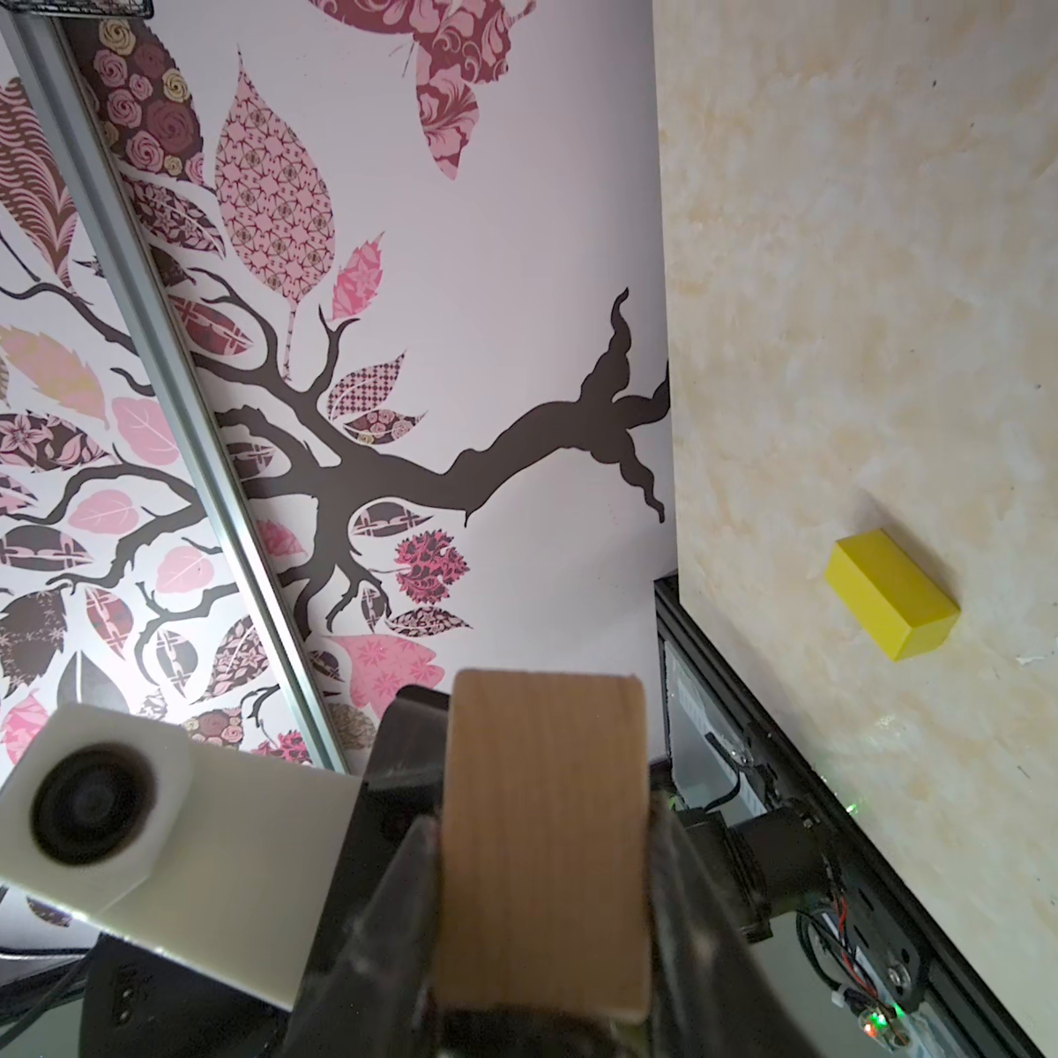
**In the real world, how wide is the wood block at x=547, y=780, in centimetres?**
I'd say 2.9 centimetres.

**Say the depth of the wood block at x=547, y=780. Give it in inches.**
Roughly 3.4 inches.

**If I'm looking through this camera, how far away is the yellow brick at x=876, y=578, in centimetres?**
Its depth is about 31.4 centimetres.

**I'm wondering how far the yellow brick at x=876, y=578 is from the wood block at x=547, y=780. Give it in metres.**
Estimated: 0.290 metres.

